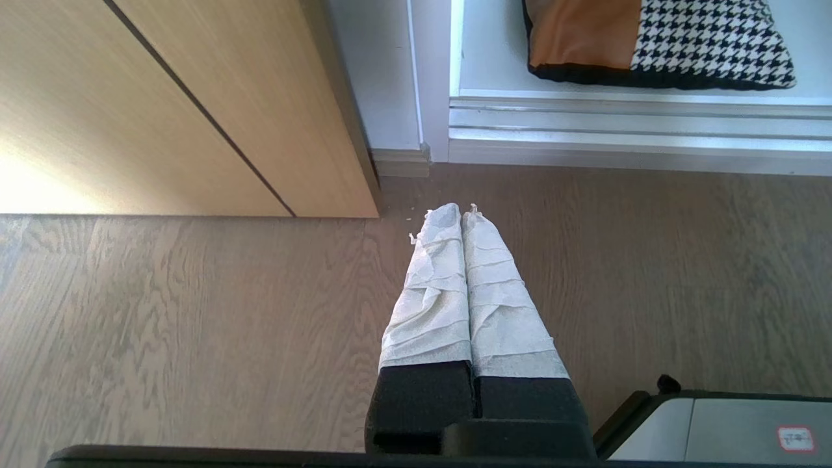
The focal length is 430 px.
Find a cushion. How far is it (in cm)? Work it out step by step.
Location: (657, 38)
Edge pixels: (528, 45), (786, 45)
Size in pixels = 786 - 528 = 258 px
Real size ≈ 40.0 cm
Depth = focal length * real size / size in pixels = 430 * 40.0 / 258 = 66.7 cm
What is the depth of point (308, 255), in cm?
76.6
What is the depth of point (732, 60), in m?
0.672
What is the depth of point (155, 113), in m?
0.479
